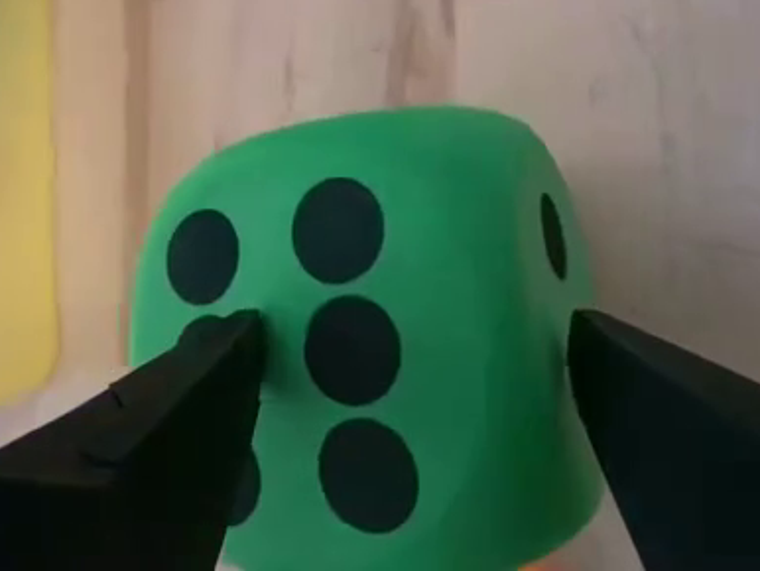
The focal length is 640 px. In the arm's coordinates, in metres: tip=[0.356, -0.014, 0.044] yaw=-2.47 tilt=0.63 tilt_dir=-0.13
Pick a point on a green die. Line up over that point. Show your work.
Green die: at (377, 225)
Where the gripper would land: (421, 333)
Gap right in the image ≈ -0.001 m
Gap up in the image ≈ 0.017 m
Image right, in the arm's axes = (cos(yaw), sin(yaw)) = (cos(-2.47), sin(-2.47)) = (-0.783, -0.622)
Image up, in the arm's axes = (-sin(yaw), cos(yaw)) = (0.622, -0.783)
Move = gap right * image right + gap up * image up = -0.001 * (-0.783, -0.622) + 0.017 * (0.622, -0.783) = (0.011, -0.013) m
Target = tip + move = (0.356, -0.014) + (0.011, -0.013) = (0.367, -0.027) m
Length of the move = sqrt(0.011^2 + (-0.013)^2) = 0.017 m
Already lined up (within 0.02 m)? 0.017 < 0.02, so yes
